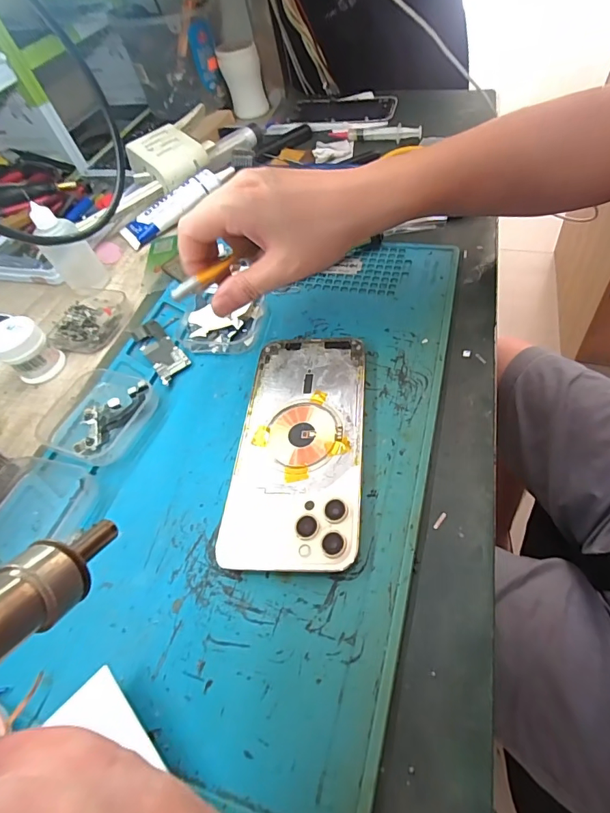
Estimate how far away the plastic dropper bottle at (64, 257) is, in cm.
38.6
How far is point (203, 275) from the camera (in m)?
0.28
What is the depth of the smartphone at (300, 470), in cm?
27.7
